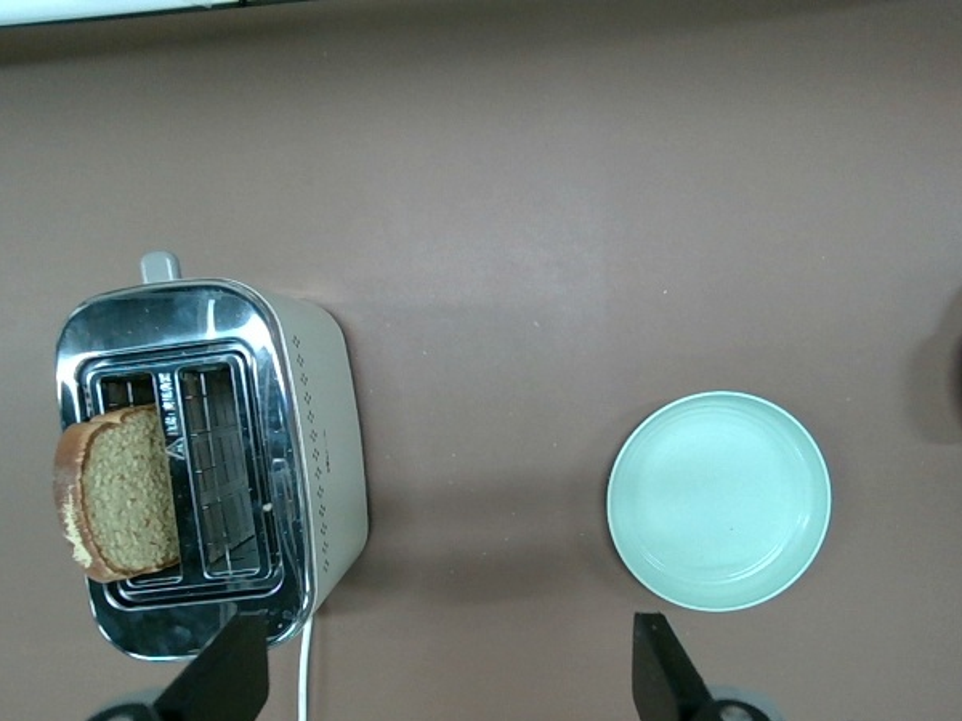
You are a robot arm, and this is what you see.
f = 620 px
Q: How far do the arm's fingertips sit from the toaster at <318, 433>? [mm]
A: 302 millimetres
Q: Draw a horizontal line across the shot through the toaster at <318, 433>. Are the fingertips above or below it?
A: below
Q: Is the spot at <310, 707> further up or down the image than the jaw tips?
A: down
